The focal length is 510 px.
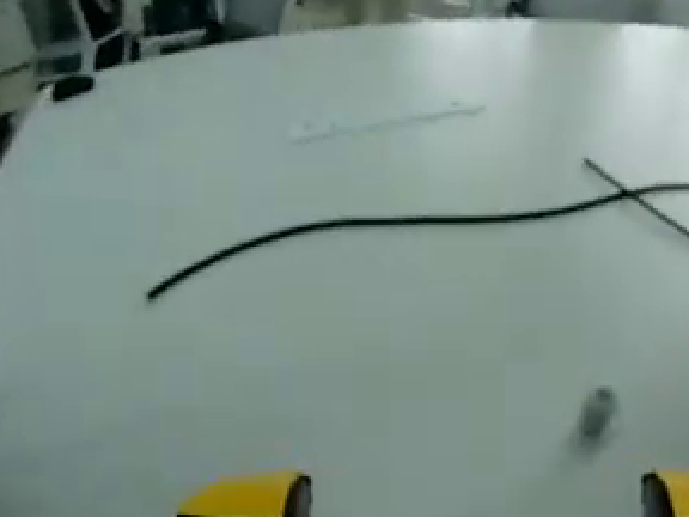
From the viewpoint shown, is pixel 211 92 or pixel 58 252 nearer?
pixel 58 252

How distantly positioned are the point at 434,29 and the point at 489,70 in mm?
352

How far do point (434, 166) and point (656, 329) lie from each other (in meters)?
0.309

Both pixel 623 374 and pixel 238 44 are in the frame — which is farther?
pixel 238 44

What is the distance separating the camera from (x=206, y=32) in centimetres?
138.5

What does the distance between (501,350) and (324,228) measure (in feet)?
0.677

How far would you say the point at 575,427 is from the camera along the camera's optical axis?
11.20 inches

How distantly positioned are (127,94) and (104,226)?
45.5 cm

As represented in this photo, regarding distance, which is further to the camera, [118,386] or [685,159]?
[685,159]

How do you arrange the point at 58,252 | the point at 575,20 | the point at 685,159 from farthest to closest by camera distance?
the point at 575,20 → the point at 685,159 → the point at 58,252

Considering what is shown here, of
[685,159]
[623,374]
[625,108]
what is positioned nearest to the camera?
[623,374]

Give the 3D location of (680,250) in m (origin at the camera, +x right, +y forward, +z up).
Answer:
(0.327, 0.419, 0.008)

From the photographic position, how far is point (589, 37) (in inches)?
46.55

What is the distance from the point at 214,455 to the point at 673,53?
1.465 m

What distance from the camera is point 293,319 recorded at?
0.382 m

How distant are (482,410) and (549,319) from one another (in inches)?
4.13

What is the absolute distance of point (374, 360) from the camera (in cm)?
34.7

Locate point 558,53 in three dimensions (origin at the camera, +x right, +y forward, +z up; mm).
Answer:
(458, 992, 464)

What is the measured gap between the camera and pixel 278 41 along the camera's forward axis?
1063mm

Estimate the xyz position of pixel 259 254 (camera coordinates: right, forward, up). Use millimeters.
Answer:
(-76, 448, 3)

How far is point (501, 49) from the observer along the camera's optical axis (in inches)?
39.50

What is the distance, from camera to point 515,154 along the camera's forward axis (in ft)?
1.918

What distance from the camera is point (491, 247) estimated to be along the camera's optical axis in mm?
438
